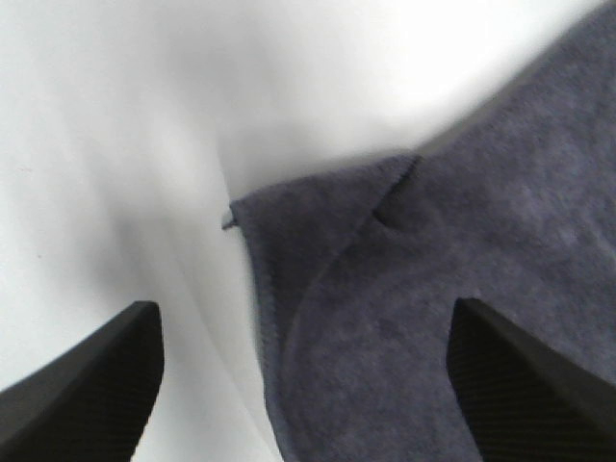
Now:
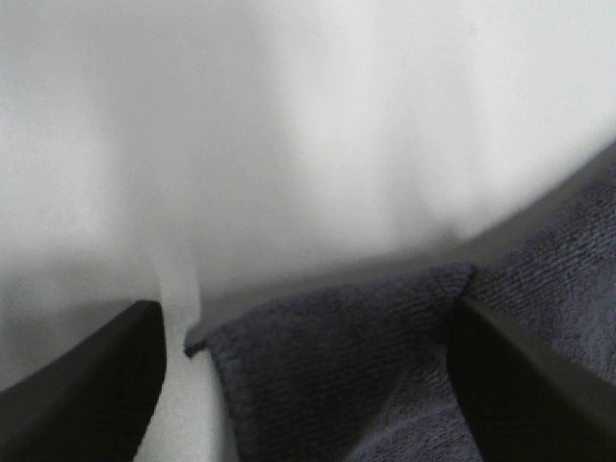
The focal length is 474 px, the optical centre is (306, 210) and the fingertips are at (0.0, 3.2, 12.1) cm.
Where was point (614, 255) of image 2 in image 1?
[527, 137]
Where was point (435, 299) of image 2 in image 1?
[384, 174]
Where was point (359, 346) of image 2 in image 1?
[332, 205]
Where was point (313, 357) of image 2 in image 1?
[300, 213]
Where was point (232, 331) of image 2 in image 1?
[248, 202]
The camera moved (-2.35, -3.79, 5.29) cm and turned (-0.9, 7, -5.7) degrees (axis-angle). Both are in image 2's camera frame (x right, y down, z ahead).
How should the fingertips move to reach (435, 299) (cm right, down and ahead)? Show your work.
Same point in image 1: (384, 174)
Lens distortion: small
Without the rotation = (384, 174) rotated by (0.9, -7, 5.7) degrees = (329, 172)
Disparity in y = 172 - 299 = -127 px
Pixels from centre = 172 - 210 = -38 px
Depth = (focal length * move down - pixels from centre * move ahead) / disparity = (474 * (-3.79) - (-38) * 5.29) / (-127) = (-1796.46 - (-201.02)) / (-127) = -1595.44 / (-127) = 12.6 cm
Right of the camera = (x - centre x) * depth / focal length = (435 - 306) * 12.6 / 474 = 3.4 cm
Down from the camera = (y - centre y) * depth / focal length = (299 - 210) * 12.6 / 474 = 2.4 cm
From the fingertips = (right, down, depth) - fingertips = (3.4, 2.4, 12.6) - (0.0, 3.2, 12.1) = (3.4, -0.8, 0.5) cm
Between the fingers? maybe
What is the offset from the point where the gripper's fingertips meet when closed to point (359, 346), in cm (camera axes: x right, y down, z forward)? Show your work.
Same point in image 1: (332, 205)
Lens distortion: small
Without the rotation = (332, 205) rotated by (0.9, -7, 5.7) degrees = (275, 197)
Disparity in y = 197 - 346 = -149 px
Pixels from centre = 197 - 210 = -13 px
Depth = (focal length * move down - pixels from centre * move ahead) / disparity = (474 * (-3.79) - (-13) * 5.29) / (-149) = (-1796.46 - (-68.77)) / (-149) = -1727.69 / (-149) = 11.6 cm
Right of the camera = (x - centre x) * depth / focal length = (359 - 306) * 11.6 / 474 = 1.3 cm
Down from the camera = (y - centre y) * depth / focal length = (346 - 210) * 11.6 / 474 = 3.3 cm
From the fingertips = (right, down, depth) - fingertips = (1.3, 3.3, 11.6) - (0.0, 3.2, 12.1) = (1.3, 0.1, -0.5) cm
Between the fingers? yes
